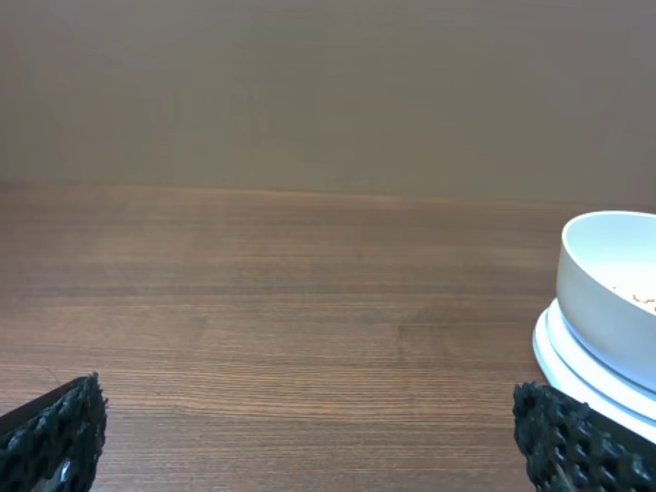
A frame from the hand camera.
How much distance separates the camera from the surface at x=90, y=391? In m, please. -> Depth: 0.089 metres.
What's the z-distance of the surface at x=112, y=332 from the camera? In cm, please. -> 34.7 centimetres, roughly.
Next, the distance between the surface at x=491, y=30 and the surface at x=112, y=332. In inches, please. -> They're about 20.2 inches apart.
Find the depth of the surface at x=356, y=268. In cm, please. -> Depth: 45.2 centimetres.
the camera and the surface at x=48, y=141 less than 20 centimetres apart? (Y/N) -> N.
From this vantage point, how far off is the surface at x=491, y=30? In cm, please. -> Around 52.0 centimetres.
